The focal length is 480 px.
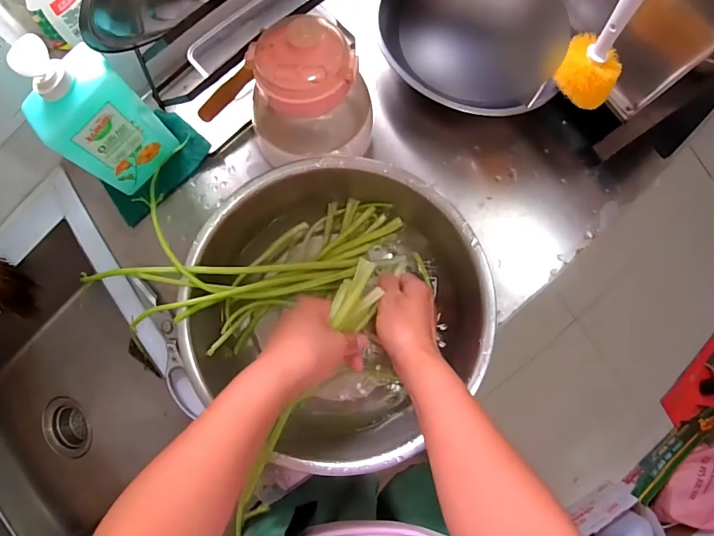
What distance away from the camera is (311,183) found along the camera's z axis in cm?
52.3

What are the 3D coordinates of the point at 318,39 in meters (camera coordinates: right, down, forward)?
(-0.032, -0.195, 0.373)

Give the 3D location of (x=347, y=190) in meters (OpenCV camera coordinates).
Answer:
(-0.010, -0.084, 0.507)

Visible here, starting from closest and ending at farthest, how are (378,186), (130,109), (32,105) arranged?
1. (32,105)
2. (130,109)
3. (378,186)

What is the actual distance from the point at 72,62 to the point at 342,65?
0.795ft

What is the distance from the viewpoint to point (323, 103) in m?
0.390

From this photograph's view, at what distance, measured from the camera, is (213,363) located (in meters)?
0.455

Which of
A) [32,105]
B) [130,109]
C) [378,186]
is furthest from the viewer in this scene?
[378,186]

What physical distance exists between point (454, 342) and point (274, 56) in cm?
32.2

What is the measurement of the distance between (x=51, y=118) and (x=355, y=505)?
573 mm

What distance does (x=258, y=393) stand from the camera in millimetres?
329

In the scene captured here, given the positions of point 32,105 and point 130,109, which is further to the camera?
point 130,109

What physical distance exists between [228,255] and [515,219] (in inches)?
13.11

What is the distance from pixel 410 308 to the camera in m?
0.429

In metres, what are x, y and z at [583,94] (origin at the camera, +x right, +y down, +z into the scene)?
(0.205, -0.158, 0.377)

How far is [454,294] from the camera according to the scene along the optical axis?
48.0 centimetres

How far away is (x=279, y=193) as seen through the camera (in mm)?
524

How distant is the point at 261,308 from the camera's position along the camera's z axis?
1.624ft

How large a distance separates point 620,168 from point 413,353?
386mm

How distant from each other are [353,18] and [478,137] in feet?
0.804

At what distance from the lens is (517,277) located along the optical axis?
0.526 meters

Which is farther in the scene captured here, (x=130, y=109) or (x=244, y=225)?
(x=244, y=225)
